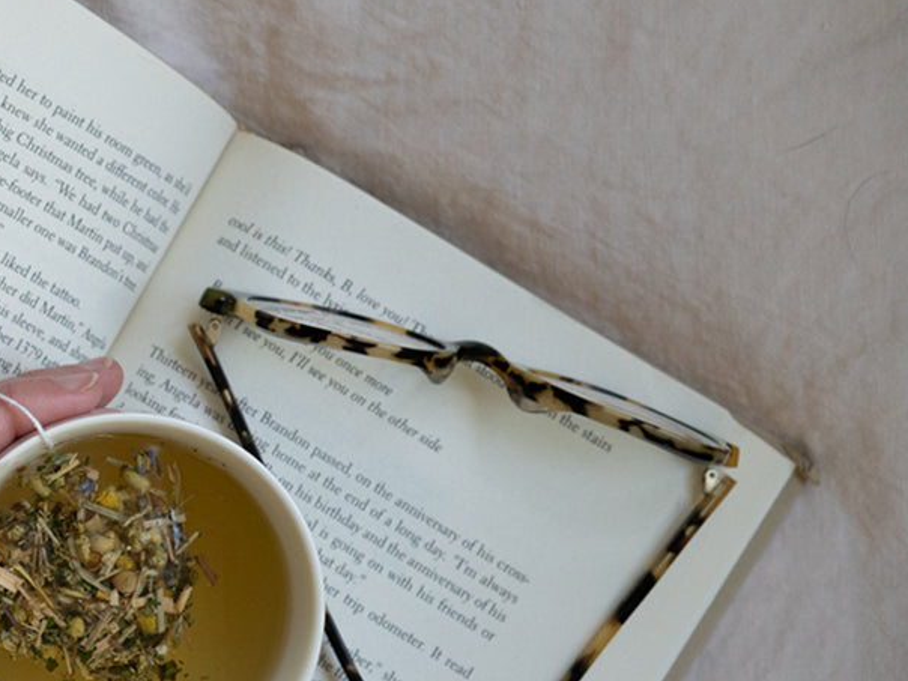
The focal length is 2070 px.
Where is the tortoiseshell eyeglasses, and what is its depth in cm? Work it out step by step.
Position in the image: (525, 397)
Edges: (218, 289), (606, 641)
Size in pixels = √((606 − 218)² + (641 − 289)²) = 524 px
Actual size ≈ 13.3 cm
Depth = focal length × actual size ÷ size in pixels = 2070 × 13.3 ÷ 524 = 52.5 cm
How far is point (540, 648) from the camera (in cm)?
53.3
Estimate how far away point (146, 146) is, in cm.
53.1
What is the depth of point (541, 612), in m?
0.533
